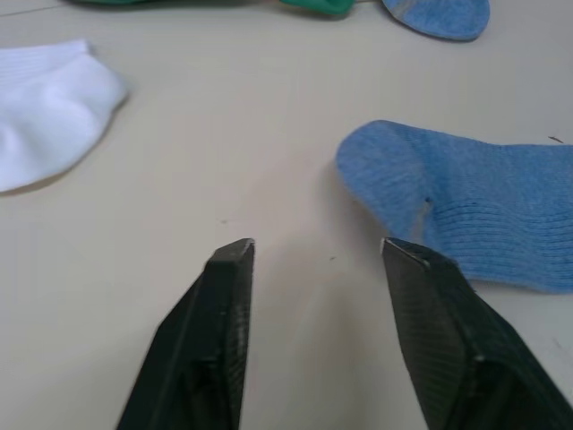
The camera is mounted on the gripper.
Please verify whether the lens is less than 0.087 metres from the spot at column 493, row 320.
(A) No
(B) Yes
(B)
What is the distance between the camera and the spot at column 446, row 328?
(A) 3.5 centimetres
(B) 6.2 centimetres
(B)
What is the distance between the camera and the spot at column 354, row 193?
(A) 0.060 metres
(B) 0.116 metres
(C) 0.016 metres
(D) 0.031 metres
(B)
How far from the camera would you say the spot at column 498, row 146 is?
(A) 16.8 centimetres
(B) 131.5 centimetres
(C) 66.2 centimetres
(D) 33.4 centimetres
(A)
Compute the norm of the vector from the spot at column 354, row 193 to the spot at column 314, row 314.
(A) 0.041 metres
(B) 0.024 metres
(A)
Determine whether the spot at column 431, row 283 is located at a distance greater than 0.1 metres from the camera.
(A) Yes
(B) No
(B)
